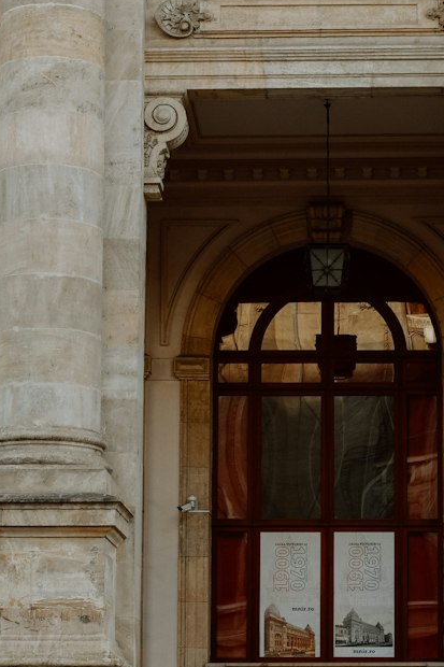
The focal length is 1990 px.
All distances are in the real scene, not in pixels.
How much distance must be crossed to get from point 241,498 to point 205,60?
257 inches

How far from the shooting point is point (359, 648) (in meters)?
26.4

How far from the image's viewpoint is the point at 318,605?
26753 mm

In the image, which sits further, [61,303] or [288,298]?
[288,298]

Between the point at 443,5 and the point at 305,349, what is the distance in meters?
6.10

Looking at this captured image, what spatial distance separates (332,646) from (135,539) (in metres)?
5.33

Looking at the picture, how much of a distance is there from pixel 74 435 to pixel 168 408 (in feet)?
19.6

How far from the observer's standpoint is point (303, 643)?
26.6 meters

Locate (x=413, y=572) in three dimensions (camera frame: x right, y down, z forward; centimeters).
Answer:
(259, 324, 2682)

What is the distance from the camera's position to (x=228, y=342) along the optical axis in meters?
27.8

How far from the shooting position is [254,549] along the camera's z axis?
27013mm

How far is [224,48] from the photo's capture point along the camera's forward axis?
23654mm

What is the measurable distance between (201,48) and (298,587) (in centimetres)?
760

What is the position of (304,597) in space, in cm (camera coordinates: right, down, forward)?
(112, 357, 2680)

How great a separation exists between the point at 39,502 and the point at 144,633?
6.03 metres

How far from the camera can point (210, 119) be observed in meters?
25.6

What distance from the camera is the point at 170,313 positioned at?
89.7ft

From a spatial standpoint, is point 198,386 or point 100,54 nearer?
point 100,54

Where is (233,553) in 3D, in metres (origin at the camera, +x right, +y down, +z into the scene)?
(0.16, 2.99, 26.99)

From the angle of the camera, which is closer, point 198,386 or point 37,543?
point 37,543

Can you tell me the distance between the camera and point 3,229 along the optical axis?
21.9 metres
